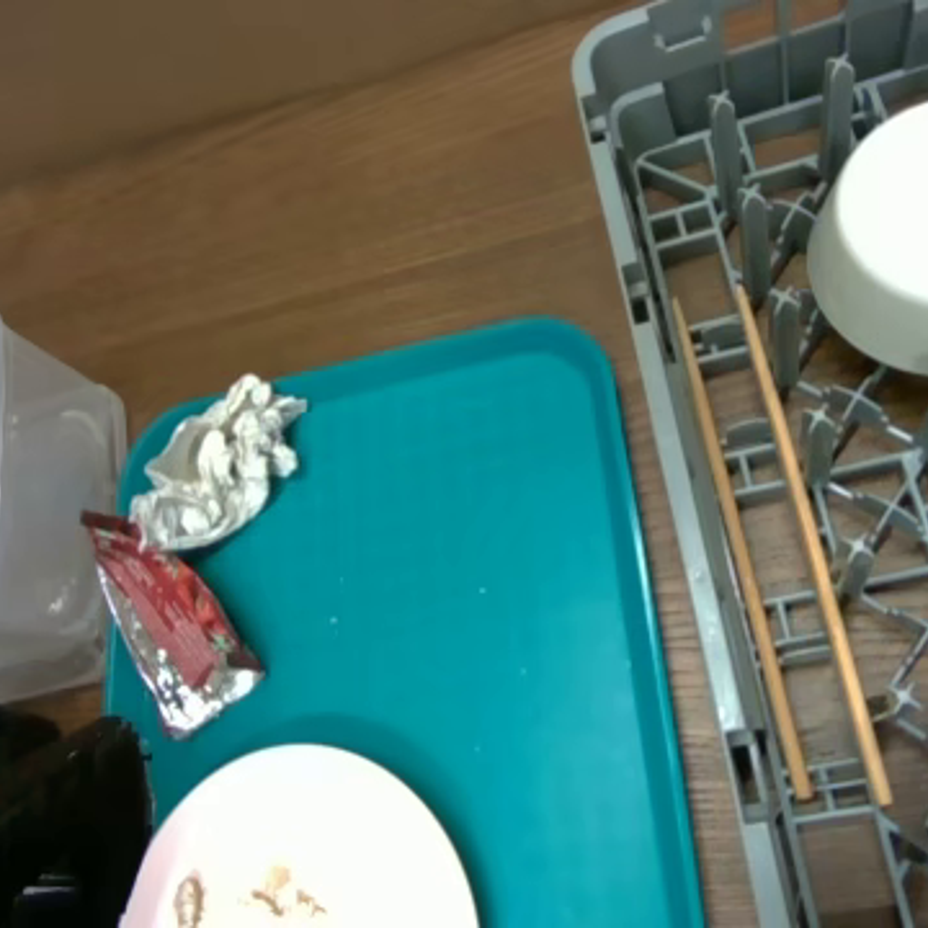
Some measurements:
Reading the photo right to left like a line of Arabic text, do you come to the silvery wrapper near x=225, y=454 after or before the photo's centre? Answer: After.
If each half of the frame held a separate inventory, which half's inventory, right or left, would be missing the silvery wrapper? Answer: Right.
